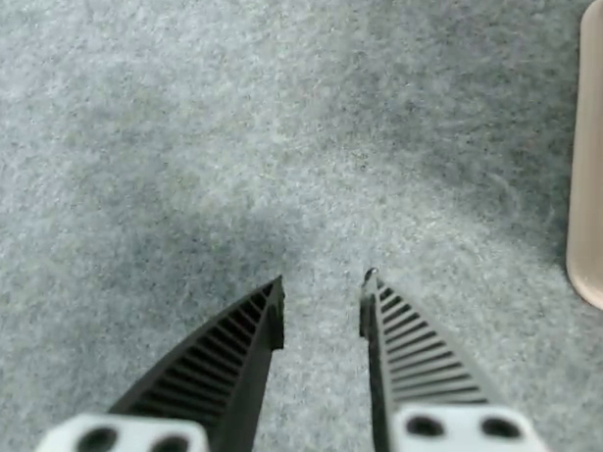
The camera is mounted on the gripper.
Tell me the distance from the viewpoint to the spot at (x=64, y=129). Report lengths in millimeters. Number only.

242

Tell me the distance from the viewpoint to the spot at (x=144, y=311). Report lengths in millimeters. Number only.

207

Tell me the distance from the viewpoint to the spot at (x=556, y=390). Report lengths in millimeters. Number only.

163

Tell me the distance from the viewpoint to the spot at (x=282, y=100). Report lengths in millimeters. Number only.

218

